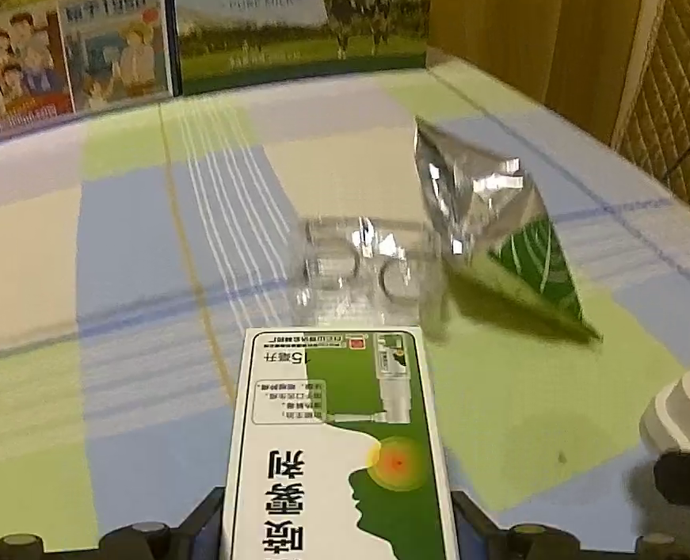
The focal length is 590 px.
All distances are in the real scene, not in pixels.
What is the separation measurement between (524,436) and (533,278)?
81 mm

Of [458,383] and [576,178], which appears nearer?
[458,383]

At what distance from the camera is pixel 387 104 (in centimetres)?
54.8

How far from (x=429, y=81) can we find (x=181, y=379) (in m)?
0.459

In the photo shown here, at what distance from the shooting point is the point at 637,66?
94.4cm

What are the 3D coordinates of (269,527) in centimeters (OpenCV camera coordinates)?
(-1.5, 4.8, 10.7)

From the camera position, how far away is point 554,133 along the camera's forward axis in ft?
1.701

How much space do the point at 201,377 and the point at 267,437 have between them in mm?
153

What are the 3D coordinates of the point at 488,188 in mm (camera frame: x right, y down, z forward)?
(84, -55, 342)

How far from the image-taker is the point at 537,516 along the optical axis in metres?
0.212

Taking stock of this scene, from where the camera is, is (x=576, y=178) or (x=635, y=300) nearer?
(x=635, y=300)

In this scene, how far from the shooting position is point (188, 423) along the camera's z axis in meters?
0.249

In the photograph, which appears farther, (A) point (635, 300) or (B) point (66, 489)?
(A) point (635, 300)

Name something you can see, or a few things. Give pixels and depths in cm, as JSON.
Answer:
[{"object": "green spray box", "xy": [343, 486], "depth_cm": 11.6}]

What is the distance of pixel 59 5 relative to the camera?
1.494 ft

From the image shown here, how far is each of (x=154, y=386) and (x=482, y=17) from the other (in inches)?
28.51

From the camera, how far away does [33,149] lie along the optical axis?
1.588 feet

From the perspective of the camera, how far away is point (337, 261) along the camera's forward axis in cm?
31.6
